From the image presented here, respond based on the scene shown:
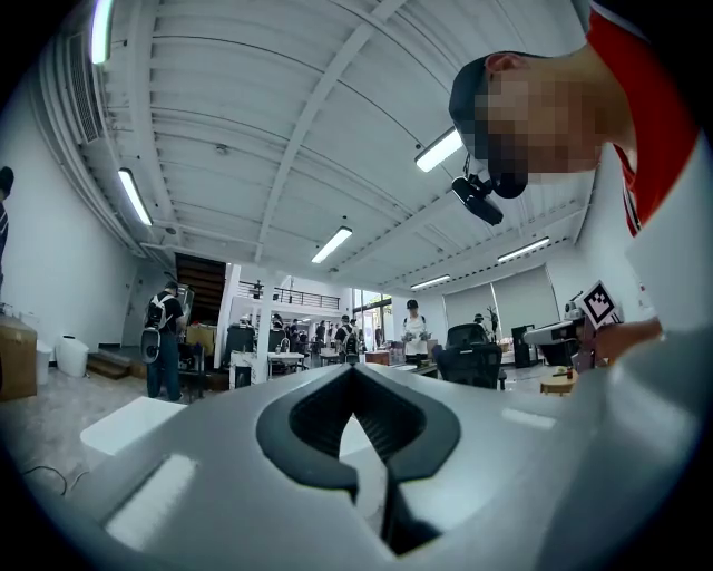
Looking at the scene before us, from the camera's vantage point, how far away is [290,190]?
1971 mm

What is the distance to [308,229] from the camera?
109.91 inches

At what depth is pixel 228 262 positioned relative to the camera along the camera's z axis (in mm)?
3189

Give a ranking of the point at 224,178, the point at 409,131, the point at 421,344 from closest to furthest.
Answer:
the point at 409,131
the point at 224,178
the point at 421,344

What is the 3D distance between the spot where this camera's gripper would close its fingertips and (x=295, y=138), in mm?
1838

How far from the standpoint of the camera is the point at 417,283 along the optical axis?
4602 millimetres

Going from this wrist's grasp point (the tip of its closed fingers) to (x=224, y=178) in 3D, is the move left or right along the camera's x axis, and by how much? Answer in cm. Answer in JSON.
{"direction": "left", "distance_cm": 165.8}

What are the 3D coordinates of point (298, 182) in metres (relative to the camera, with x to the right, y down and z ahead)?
(-0.706, -1.271, 1.867)

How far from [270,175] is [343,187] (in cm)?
93.0

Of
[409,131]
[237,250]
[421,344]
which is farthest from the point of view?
[237,250]

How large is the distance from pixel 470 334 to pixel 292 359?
3.313 meters

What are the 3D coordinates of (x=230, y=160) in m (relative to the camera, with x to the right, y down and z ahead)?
(-1.417, -1.413, 1.399)

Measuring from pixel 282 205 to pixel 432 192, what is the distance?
2130mm

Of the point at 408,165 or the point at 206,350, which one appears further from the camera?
the point at 206,350

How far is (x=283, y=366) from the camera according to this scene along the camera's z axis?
3.628 metres

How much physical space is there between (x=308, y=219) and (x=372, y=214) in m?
1.023

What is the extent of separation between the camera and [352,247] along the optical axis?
337.5cm

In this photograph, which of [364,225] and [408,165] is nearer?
[408,165]

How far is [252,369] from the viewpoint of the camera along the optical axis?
2.561 metres

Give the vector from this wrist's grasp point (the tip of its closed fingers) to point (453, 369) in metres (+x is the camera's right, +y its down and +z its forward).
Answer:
(0.813, 0.657, 1.075)

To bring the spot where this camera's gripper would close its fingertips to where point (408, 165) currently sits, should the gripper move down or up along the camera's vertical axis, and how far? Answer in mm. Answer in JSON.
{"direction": "up", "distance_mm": 1415}

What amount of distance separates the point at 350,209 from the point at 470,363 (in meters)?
2.355

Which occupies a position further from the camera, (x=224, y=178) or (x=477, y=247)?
(x=477, y=247)

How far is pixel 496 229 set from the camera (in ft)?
8.728

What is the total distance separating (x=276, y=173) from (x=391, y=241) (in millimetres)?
2052

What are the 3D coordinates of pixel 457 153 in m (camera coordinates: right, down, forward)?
(1.143, -1.452, 1.422)

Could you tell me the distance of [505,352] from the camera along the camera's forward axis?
3.837 meters
